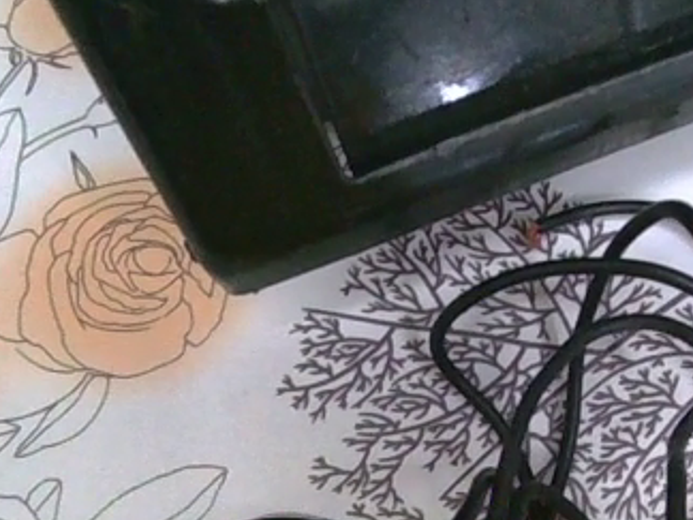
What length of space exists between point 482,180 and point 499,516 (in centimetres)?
3.8

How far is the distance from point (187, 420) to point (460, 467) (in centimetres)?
3.4

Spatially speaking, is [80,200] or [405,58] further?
[80,200]

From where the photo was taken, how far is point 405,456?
10.0 cm

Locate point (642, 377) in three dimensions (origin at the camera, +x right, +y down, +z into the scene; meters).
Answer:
(0.036, 0.014, 0.098)

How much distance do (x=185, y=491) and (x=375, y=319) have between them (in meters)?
0.031

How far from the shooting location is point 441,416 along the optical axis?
101 millimetres

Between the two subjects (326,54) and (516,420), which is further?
(516,420)

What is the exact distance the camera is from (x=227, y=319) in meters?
0.107

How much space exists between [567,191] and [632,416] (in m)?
0.030

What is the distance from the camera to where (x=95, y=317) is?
4.32 inches

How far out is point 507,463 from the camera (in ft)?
0.305

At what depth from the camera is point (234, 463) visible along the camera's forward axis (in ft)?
0.336

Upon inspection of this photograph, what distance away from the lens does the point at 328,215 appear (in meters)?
0.075

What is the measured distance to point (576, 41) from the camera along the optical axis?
0.240 feet

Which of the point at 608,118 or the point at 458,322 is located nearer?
the point at 608,118

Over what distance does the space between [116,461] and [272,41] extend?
60 mm

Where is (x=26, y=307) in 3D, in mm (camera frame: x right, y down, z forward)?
(-40, 6, 111)

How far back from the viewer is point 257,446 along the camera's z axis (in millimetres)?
103

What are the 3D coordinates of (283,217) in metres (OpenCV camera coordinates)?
(-0.005, -0.004, 0.074)

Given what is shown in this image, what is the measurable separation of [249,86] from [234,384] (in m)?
0.048
